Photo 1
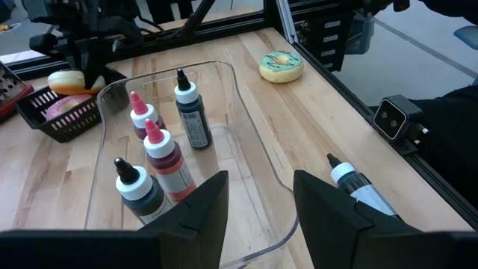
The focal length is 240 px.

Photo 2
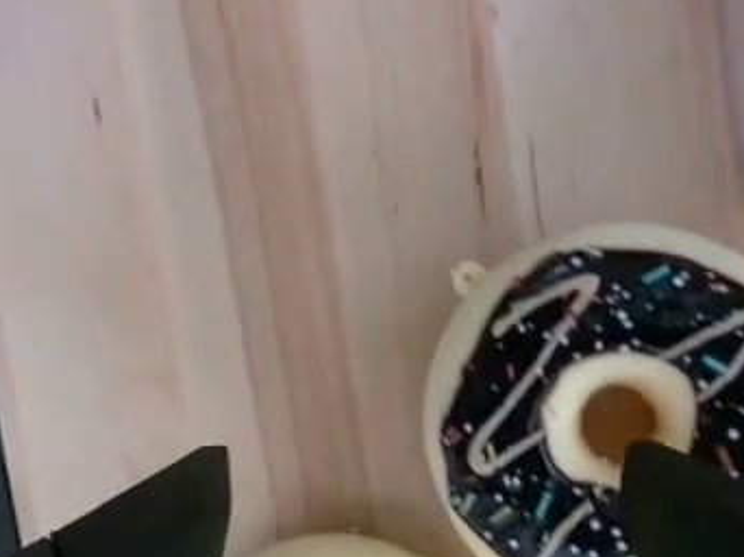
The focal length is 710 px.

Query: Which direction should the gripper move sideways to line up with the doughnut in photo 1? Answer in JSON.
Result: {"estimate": "left"}
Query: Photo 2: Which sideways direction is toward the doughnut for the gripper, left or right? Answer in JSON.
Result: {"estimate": "right"}
